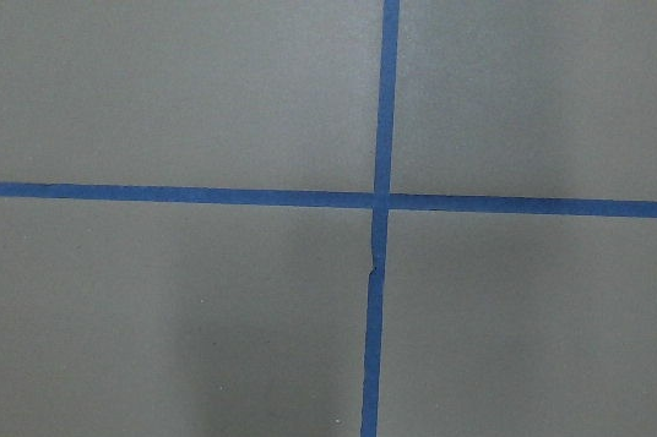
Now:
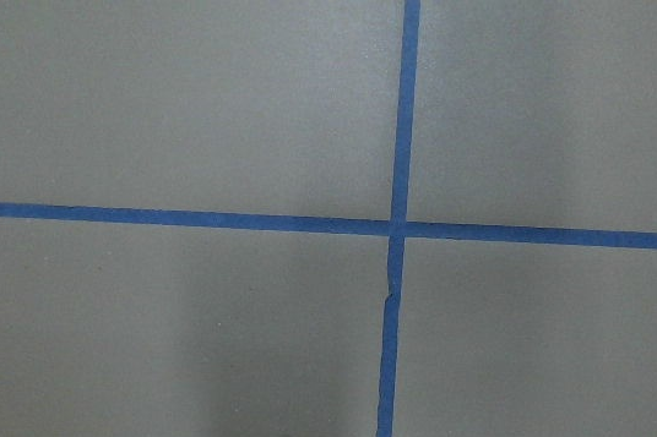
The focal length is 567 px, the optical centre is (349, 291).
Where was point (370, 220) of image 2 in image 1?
[353, 193]
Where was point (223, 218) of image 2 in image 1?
[204, 193]
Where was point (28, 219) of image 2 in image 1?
[6, 198]
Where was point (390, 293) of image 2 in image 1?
[374, 266]
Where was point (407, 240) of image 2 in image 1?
[391, 212]
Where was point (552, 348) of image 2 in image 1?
[540, 320]
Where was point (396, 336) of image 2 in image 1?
[381, 310]
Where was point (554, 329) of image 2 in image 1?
[542, 301]
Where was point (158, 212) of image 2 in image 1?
[138, 188]
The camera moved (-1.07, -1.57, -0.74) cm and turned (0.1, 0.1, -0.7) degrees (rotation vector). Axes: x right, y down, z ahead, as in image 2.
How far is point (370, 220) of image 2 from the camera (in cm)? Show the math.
Same point in image 1: (353, 193)
Lens distortion: small
Corrected for the turn = (353, 193) rotated by (-0.1, -0.1, 0.7) degrees = (353, 194)
Shift in y = 194 - 220 = -26 px
Pixels from centre = 194 - 291 = -97 px
Depth = (focal length * move down - pixels from centre * move ahead) / shift = (567 * (-1.57) - (-97) * (-0.74)) / (-26) = (-890.19 - 71.78) / (-26) = -961.97 / (-26) = 37.0 cm
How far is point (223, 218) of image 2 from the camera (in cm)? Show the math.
Same point in image 1: (204, 193)
Lens distortion: small
Corrected for the turn = (204, 193) rotated by (-0.1, -0.1, 0.7) degrees = (204, 192)
Shift in y = 192 - 218 = -26 px
Pixels from centre = 192 - 291 = -99 px
Depth = (focal length * move down - pixels from centre * move ahead) / shift = (567 * (-1.57) - (-99) * (-0.74)) / (-26) = (-890.19 - 73.26) / (-26) = -963.45 / (-26) = 37.1 cm
